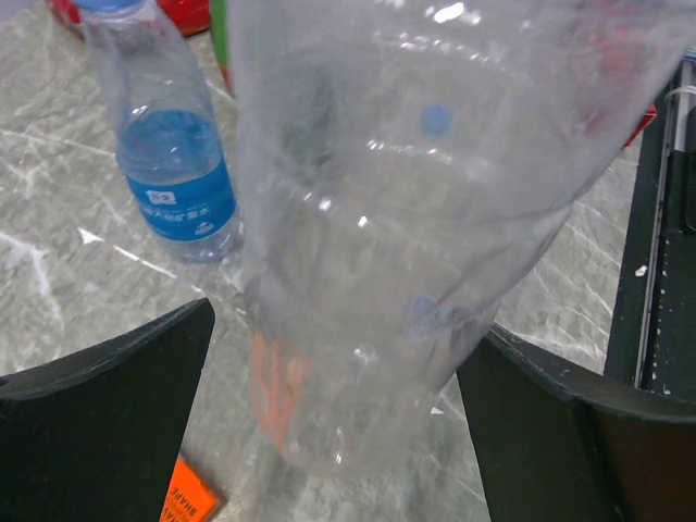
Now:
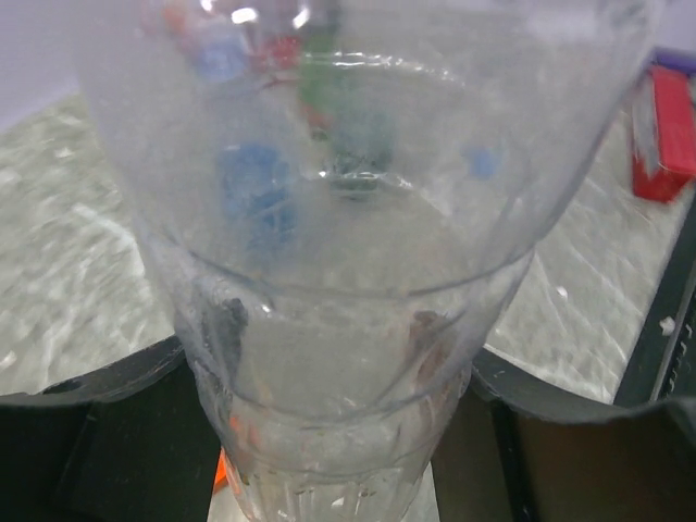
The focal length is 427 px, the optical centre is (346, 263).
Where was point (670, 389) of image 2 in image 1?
[656, 337]
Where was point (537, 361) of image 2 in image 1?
[526, 328]
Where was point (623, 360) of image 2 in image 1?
[609, 314]
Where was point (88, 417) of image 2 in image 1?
on the gripper
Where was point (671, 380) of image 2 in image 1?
[656, 327]
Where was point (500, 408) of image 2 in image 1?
on the gripper
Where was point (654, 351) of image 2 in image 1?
[632, 301]
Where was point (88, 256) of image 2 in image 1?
out of view
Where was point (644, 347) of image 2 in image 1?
[625, 298]
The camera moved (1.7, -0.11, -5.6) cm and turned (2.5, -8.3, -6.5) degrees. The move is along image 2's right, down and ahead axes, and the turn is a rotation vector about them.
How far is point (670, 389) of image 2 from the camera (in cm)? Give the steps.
Same point in image 1: (656, 337)
Lens distortion: small
Without the rotation = (656, 337) rotated by (-2.5, 8.3, 6.5) degrees = (753, 411)
Disparity in x = 753 - 670 = 83 px
Pixels from centre = 753 - 346 = 407 px
Depth = (focal length * move right - pixels from centre * move ahead) / disparity = (427 * 1.7 - 407 * (-5.6)) / 83 = (725.9 - (-2279.2)) / 83 = 3005.1 / 83 = 36.2 cm
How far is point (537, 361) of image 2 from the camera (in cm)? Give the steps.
Same point in image 1: (526, 328)
Lens distortion: small
Without the rotation = (526, 328) rotated by (-2.5, 8.3, 6.5) degrees = (595, 378)
Disparity in x = 595 - 537 = 58 px
Pixels from centre = 595 - 346 = 249 px
Depth = (focal length * move right - pixels from centre * move ahead) / disparity = (427 * 1.7 - 249 * (-5.6)) / 58 = (725.9 - (-1394.4)) / 58 = 2120.3 / 58 = 36.6 cm
